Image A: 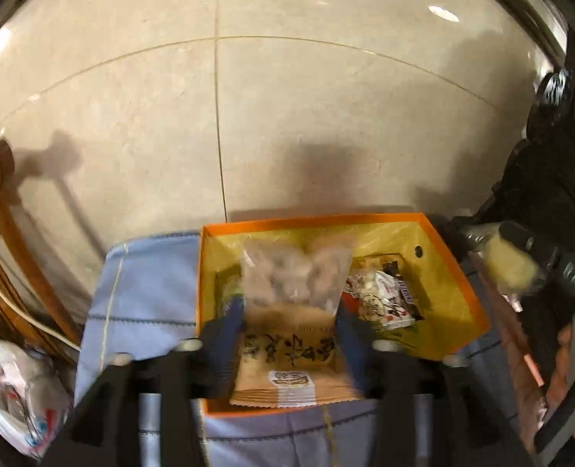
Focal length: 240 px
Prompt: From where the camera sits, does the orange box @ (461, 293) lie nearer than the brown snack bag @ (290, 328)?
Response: no

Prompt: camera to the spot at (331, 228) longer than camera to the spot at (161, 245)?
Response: no

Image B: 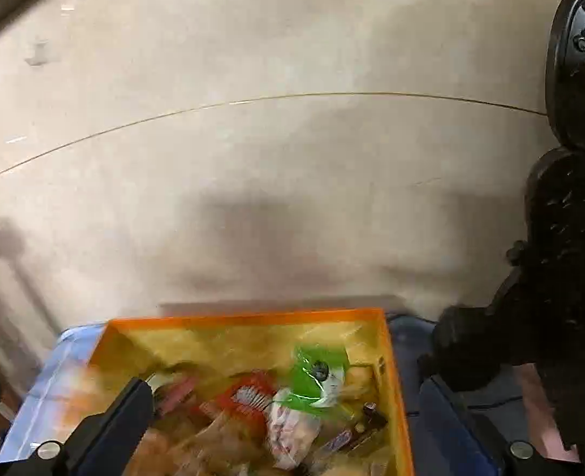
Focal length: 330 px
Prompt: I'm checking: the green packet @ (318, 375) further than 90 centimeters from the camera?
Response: no

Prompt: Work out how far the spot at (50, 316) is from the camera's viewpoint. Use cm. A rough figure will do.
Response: 54 centimeters

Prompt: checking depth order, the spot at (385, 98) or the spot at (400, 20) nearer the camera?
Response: the spot at (400, 20)

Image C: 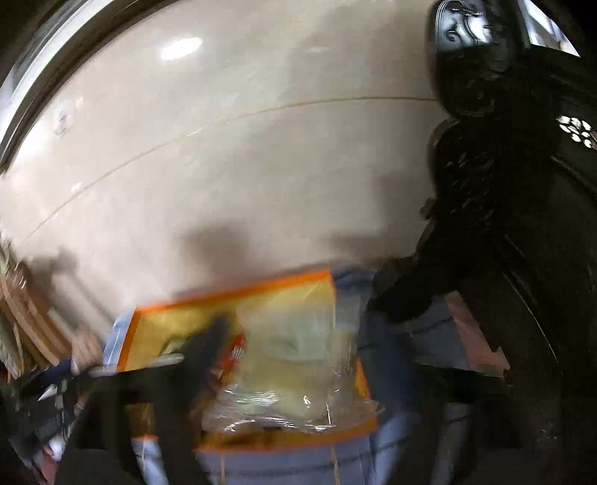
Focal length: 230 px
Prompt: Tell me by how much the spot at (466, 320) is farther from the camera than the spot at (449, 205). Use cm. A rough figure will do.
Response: 6 centimeters

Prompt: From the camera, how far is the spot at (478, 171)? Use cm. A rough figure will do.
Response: 23 centimeters

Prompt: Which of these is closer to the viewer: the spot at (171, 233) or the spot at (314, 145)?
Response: the spot at (314, 145)

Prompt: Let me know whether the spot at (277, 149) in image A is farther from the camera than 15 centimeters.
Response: yes

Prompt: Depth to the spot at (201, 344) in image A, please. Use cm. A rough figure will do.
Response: 8 centimeters

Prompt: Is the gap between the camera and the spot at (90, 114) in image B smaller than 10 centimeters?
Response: no

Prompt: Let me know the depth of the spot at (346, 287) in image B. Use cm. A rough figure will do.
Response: 46 centimeters

